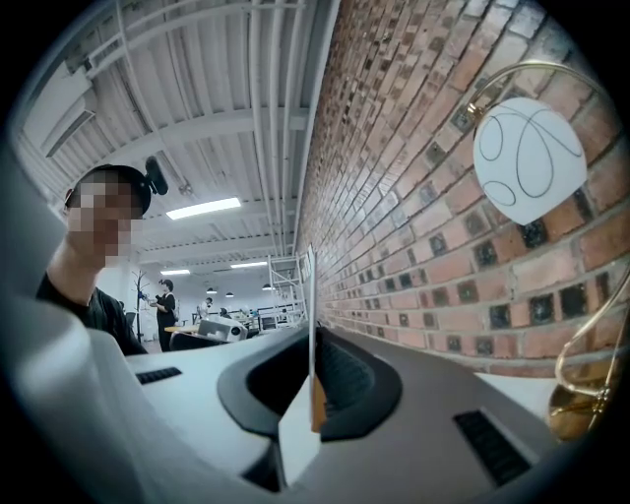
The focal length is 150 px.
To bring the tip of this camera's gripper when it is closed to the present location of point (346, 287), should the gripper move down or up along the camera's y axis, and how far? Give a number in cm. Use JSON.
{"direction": "down", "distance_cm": 16.7}

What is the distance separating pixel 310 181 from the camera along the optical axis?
1.45 meters

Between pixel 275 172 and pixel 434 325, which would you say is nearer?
pixel 434 325

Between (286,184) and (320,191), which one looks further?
(286,184)

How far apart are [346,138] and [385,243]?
55.6cm

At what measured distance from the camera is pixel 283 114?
1094 millimetres

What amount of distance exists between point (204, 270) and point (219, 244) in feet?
4.33

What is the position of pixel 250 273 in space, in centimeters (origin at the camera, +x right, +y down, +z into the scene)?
(-211.7, 75.4, 472.2)

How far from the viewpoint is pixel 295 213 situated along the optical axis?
2959 millimetres

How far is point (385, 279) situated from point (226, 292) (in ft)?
17.22

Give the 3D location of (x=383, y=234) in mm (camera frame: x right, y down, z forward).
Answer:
(243, -56, 490)

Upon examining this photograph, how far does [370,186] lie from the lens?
1.701 ft

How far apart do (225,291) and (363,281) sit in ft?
16.80

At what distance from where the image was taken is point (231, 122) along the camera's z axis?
1115 mm

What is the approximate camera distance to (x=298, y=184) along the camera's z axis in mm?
2540

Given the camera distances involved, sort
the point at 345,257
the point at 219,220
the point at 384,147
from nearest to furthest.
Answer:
1. the point at 384,147
2. the point at 345,257
3. the point at 219,220

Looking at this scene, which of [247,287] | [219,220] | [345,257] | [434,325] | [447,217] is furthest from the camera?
[247,287]

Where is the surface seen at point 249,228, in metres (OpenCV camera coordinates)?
(-1.681, -0.571, 3.687)

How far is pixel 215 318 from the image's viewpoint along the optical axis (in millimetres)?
250

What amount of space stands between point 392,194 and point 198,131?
1.94 meters

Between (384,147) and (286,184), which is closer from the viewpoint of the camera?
(384,147)

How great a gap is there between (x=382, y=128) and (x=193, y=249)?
5067 millimetres

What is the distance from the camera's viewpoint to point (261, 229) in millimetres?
3861

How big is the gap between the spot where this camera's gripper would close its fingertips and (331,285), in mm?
1067

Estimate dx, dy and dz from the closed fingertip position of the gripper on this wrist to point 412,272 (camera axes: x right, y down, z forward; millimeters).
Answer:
(288, 8, 267)

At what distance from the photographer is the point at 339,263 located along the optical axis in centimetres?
93.5

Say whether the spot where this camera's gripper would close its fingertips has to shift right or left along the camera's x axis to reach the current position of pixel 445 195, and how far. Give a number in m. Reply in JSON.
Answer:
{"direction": "right", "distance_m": 0.293}
